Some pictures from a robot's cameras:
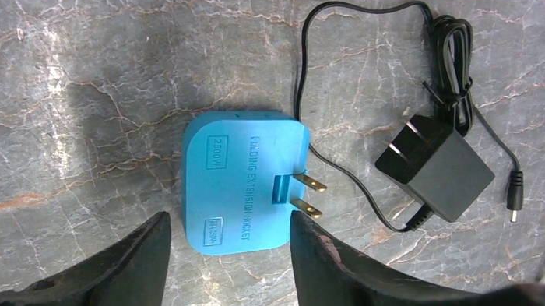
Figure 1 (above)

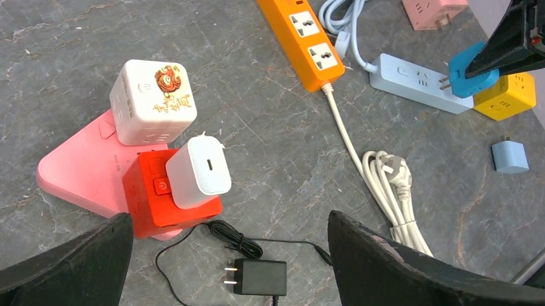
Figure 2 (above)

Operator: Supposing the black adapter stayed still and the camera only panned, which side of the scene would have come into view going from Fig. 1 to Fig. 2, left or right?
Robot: right
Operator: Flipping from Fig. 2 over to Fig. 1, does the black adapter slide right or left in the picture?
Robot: right
